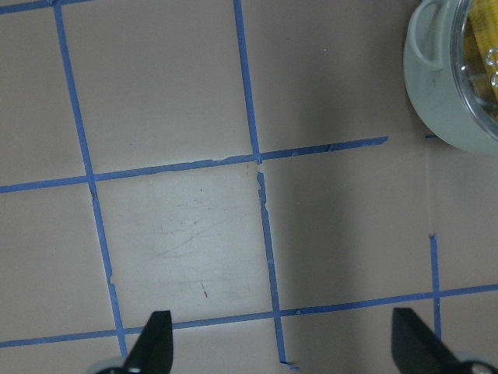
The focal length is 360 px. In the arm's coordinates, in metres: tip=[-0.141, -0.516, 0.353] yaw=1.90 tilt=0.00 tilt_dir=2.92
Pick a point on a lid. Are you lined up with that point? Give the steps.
Lid: at (475, 27)
Spot straight below the gripper: (261, 201)
Error right in the picture ≈ 0.247 m
Error up in the picture ≈ 0.206 m
Picture right, in the arm's axes = (cos(yaw), sin(yaw)) = (cos(1.90), sin(1.90)) = (-0.323, 0.946)
Picture up, in the arm's axes = (-sin(yaw), cos(yaw)) = (-0.946, -0.323)
Move = error right · picture right + error up · picture up = 0.247 · (-0.323, 0.946) + 0.206 · (-0.946, -0.323) = (-0.275, 0.167) m
Target = tip + move = (-0.141, -0.516) + (-0.275, 0.167) = (-0.416, -0.349) m
Distance to move = √((-0.275)² + 0.167²) = 0.322 m
Lined up (within 0.02 m)? 0.322 ≥ 0.02, so no
